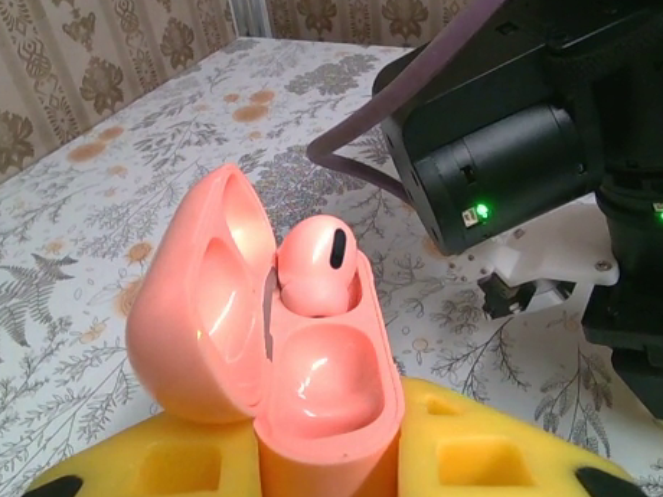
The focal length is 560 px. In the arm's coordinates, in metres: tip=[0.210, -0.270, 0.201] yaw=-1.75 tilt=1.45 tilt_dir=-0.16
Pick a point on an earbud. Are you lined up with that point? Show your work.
Earbud: at (317, 257)
Spot straight below the gripper: (328, 409)
Error right in the image ~ 0.001 m
Error up in the image ~ 0.019 m
Image right, in the arm's axes = (cos(yaw), sin(yaw)) = (cos(-1.75), sin(-1.75)) = (-0.178, -0.984)
Image up, in the arm's axes = (-sin(yaw), cos(yaw)) = (0.984, -0.178)
Move = error right * image right + error up * image up = 0.001 * (-0.178, -0.984) + 0.019 * (0.984, -0.178) = (0.019, -0.004) m
Goal = tip + move = (0.210, -0.270) + (0.019, -0.004) = (0.229, -0.274) m
Length of the move = sqrt(0.019**2 + (-0.004)**2) = 0.019 m
Lined up (within 0.02 m)? 0.019 < 0.02, so yes
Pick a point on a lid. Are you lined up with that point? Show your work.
Lid: at (195, 321)
Spot straight below the gripper: (328, 409)
Error right in the image ~ -0.011 m
Error up in the image ~ -0.011 m (as if seen from straight overhead; perspective puts the point's pixel above the landing spot)
Image right, in the arm's axes = (cos(yaw), sin(yaw)) = (cos(-1.75), sin(-1.75)) = (-0.178, -0.984)
Image up, in the arm's axes = (-sin(yaw), cos(yaw)) = (0.984, -0.178)
Move = error right * image right + error up * image up = -0.011 * (-0.178, -0.984) + (-0.011) * (0.984, -0.178) = (-0.009, 0.013) m
Goal = tip + move = (0.210, -0.270) + (-0.009, 0.013) = (0.201, -0.257) m
Length of the move = sqrt((-0.009)**2 + 0.013**2) = 0.016 m
Lined up (within 0.02 m)? 0.016 < 0.02, so yes
